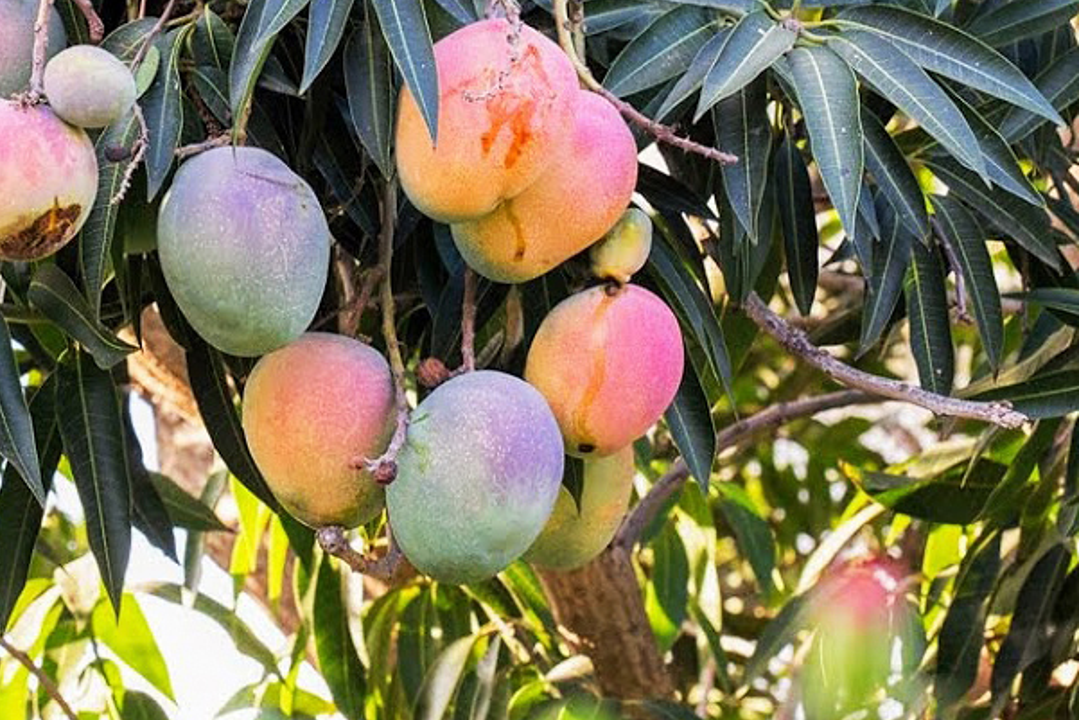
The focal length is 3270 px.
A grasp on the leaf at (97, 464) requires a jaw opening of about 3 centimeters.
The span of the purple-tinged mango at (487, 121) from edge to edge is 10 centimeters.
The vector from the leaf at (97, 464) to the cluster of mangoes at (4, 128) has a length of 44 centimeters.
The z-distance from the camera to the leaf at (97, 464) is 186 centimeters.
